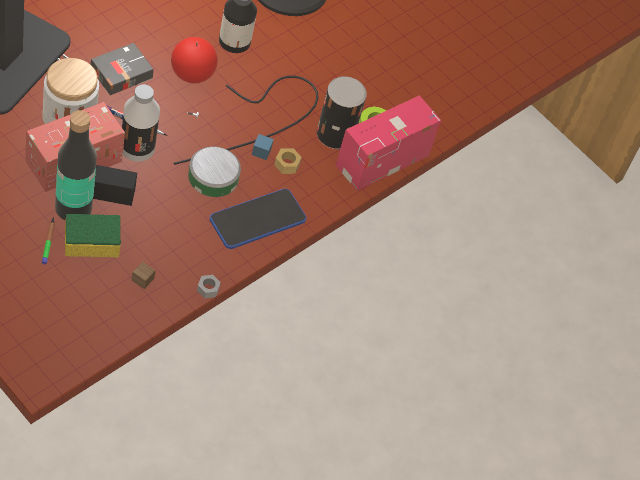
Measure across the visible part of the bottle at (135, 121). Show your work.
Physical span ≈ 5.5 cm
Edges: (123, 120), (157, 125)
Span in the image = sqrt((157 - 123)^2 + (125 - 120)^2) = 34 px
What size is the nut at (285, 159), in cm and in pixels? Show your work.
Physical span ≈ 4.1 cm
Edges: (277, 155), (298, 166)
Span in the image = sqrt((298 - 277)^2 + (166 - 155)^2) = 24 px
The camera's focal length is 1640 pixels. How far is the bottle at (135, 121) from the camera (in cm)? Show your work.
Depth = focal length * physical span / span in the image = 1640 * 5.5 / 34 = 265.3 cm
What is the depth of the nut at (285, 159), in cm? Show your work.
Depth = focal length * physical span / span in the image = 1640 * 4.1 / 24 = 280.2 cm
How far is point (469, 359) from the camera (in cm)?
342.7
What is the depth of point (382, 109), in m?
2.87
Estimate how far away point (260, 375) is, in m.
3.32
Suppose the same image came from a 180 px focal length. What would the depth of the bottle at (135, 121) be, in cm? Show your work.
Depth = focal length * physical span / span in the image = 180 * 5.5 / 34 = 29.1 cm
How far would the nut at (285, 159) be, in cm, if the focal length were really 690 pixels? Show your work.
Depth = focal length * physical span / span in the image = 690 * 4.1 / 24 = 117.9 cm
